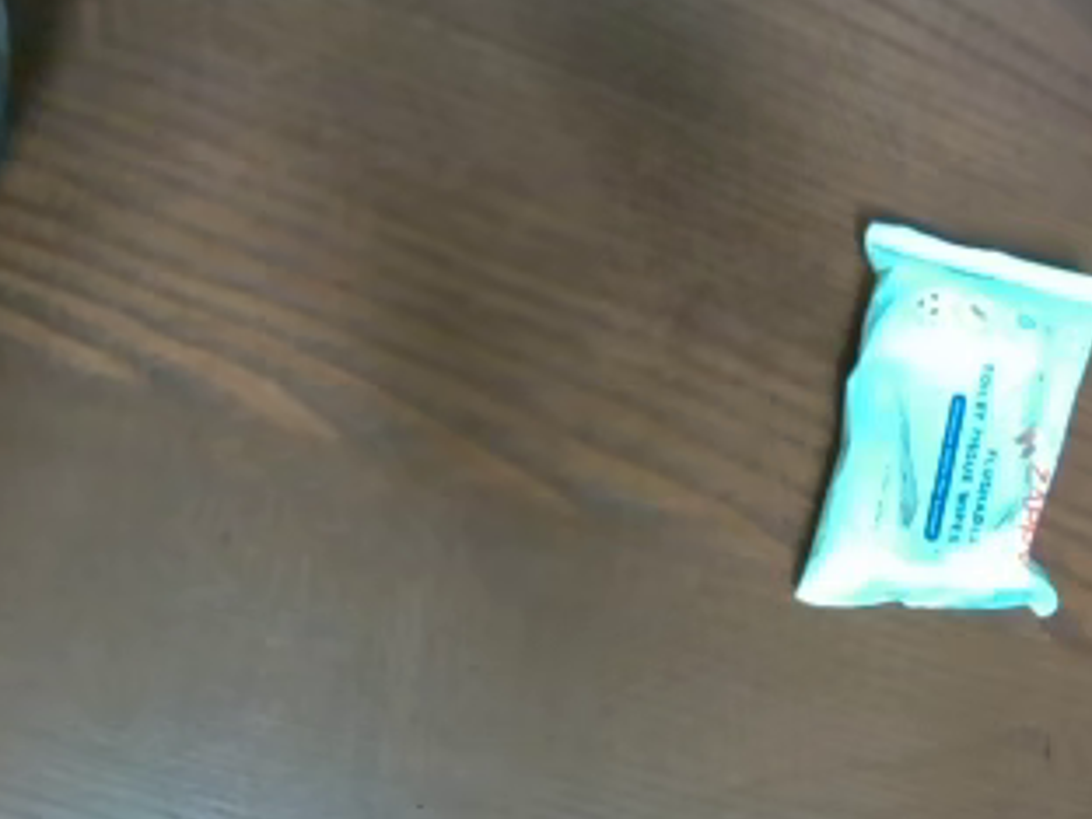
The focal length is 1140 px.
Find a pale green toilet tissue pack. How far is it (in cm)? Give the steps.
Pixel: (988, 320)
Endpoints: (926, 608), (996, 255)
Size in pixels = √((996 - 926)² + (608 - 255)²) = 360 px
True size ≈ 12.1 cm
Depth = focal length · true size / size in pixels = 1140 · 12.1 / 360 = 38.3 cm
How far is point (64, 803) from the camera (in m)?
0.33
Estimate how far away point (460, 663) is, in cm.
35.4
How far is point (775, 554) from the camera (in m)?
0.38
